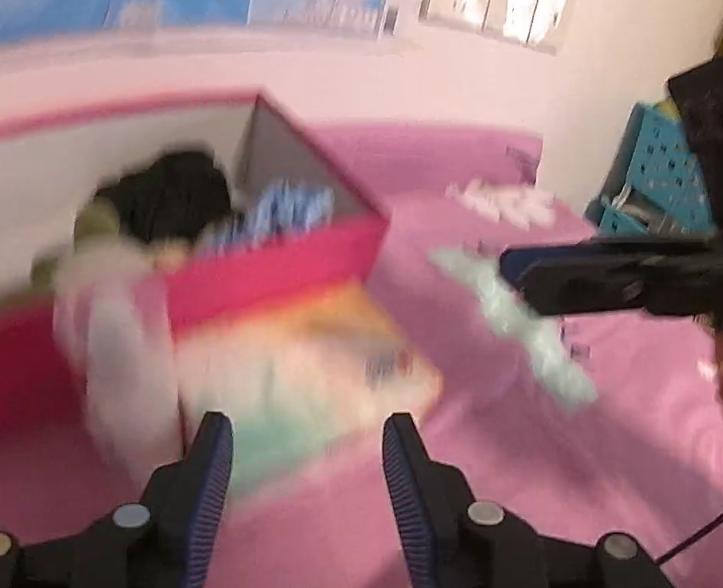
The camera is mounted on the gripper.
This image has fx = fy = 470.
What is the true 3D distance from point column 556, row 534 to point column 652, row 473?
11.7 cm.

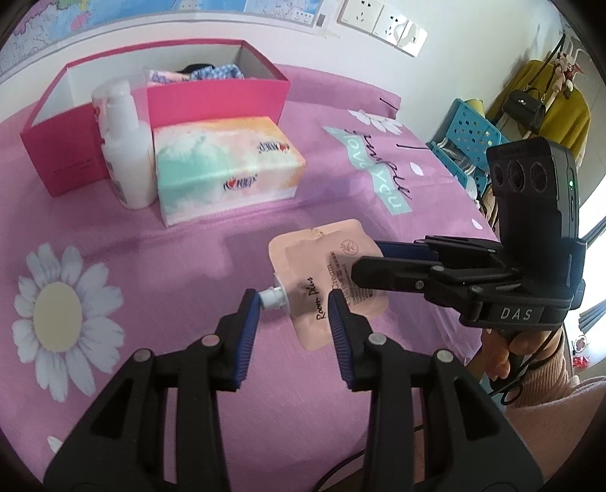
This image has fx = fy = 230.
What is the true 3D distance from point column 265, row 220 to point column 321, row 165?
11.7 cm.

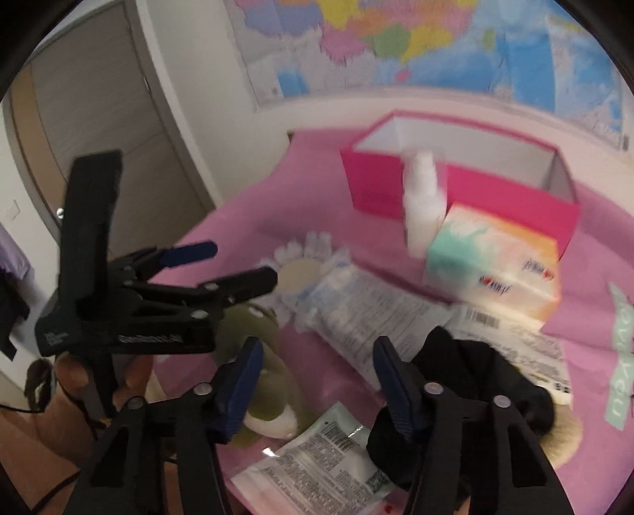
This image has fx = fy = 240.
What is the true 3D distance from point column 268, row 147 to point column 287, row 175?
34.3 cm.

